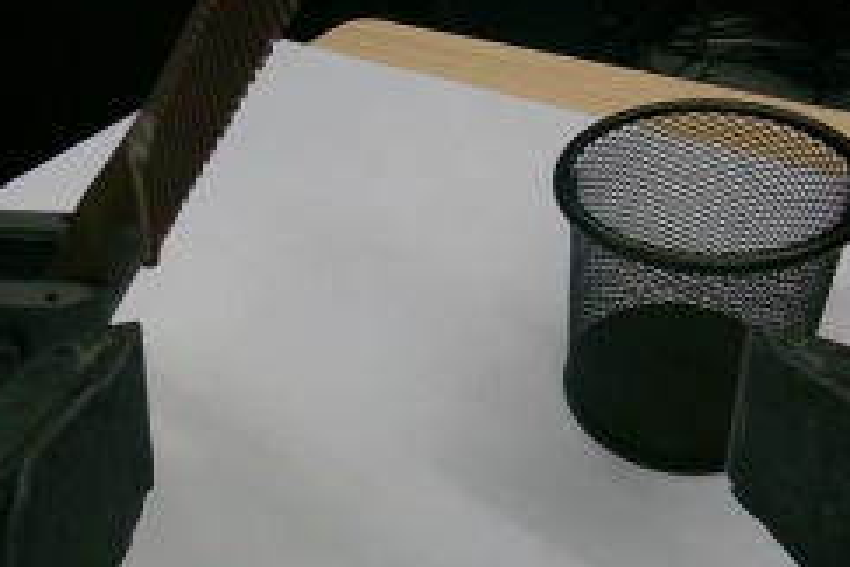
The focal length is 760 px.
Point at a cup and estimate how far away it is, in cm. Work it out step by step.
Pixel: (715, 194)
Endpoints: (591, 436), (755, 107)
Span in pixels = √((755 - 591)² + (436 - 107)²) = 368 px
True span ≈ 12.5 cm
Distance from the camera = focal length × true span / span in pixels = 760 × 12.5 / 368 = 25.8 cm
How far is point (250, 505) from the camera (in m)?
0.28
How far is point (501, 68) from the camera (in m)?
0.55
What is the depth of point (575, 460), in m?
0.28
